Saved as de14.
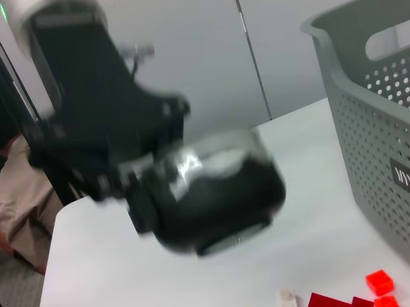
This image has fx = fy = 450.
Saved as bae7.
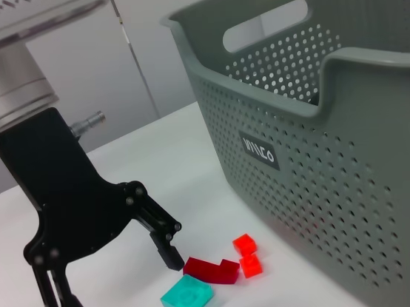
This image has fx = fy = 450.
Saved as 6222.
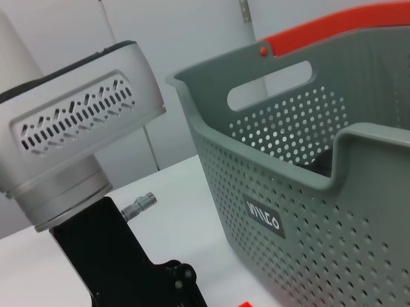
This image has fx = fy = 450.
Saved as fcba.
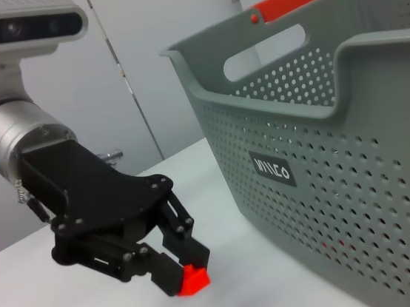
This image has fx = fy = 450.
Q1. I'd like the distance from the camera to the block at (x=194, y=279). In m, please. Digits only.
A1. 0.293

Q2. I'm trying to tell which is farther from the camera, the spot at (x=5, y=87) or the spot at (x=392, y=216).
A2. spot at (x=5, y=87)

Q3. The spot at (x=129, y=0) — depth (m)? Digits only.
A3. 0.741

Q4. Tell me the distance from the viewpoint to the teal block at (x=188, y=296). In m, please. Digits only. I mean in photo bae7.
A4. 0.363

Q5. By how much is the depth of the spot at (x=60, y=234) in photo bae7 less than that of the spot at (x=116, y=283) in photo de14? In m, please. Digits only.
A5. 0.197

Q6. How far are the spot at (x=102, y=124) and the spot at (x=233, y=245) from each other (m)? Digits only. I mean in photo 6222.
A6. 0.238

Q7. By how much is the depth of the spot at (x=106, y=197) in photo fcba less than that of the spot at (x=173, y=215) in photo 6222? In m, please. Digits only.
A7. 0.281

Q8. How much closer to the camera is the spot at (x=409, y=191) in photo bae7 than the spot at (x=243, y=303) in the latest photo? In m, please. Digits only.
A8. 0.158

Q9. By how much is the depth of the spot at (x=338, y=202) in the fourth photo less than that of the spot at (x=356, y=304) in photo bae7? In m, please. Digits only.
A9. 0.055

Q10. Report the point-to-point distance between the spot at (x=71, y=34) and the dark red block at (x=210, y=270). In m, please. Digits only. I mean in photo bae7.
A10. 0.520

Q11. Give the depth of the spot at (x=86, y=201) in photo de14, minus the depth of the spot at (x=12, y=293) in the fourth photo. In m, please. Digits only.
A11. 0.149

